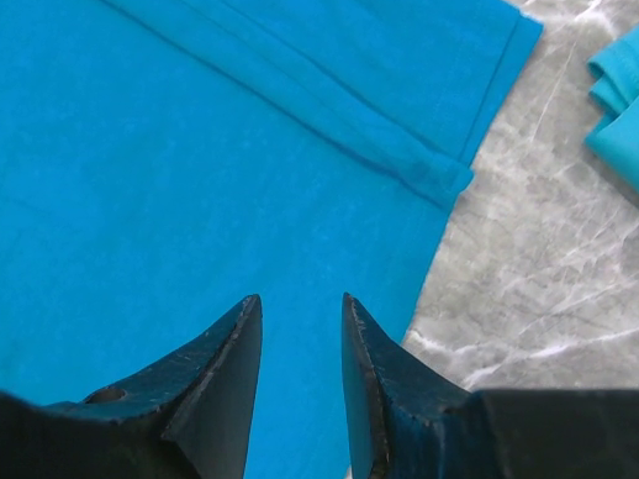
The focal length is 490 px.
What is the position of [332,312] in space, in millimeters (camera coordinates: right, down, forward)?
(7, 39, 255)

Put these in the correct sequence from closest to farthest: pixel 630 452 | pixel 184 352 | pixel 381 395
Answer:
1. pixel 630 452
2. pixel 381 395
3. pixel 184 352

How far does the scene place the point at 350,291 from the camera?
0.255 m

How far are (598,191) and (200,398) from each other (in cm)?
24.8

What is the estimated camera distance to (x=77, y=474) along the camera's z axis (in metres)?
0.046

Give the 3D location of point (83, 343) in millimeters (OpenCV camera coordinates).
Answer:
(-126, 55, 255)

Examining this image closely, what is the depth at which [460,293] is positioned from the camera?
10.12 inches

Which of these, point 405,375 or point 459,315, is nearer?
point 405,375

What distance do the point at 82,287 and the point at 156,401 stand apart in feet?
0.687

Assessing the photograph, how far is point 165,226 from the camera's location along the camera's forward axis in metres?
0.253

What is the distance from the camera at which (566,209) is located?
25.6cm

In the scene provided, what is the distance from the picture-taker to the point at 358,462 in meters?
0.099

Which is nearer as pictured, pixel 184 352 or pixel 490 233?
pixel 184 352

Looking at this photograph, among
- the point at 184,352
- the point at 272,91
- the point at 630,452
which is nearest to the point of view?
the point at 630,452

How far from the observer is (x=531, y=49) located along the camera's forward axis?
24.3 centimetres

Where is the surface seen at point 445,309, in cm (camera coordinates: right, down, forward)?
(6.7, 3.7, 25.7)

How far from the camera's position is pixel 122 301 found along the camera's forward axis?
25.5 centimetres

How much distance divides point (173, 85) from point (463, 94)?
14.9 cm

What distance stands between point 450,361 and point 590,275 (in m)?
0.087

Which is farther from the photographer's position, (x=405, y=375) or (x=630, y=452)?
(x=405, y=375)

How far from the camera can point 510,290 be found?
257mm

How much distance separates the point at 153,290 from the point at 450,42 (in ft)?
0.655

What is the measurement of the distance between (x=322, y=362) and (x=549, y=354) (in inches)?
4.79
